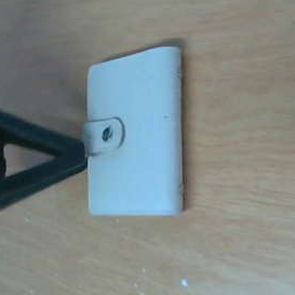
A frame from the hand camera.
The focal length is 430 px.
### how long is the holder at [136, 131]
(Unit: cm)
10.3

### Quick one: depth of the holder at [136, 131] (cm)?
27.2

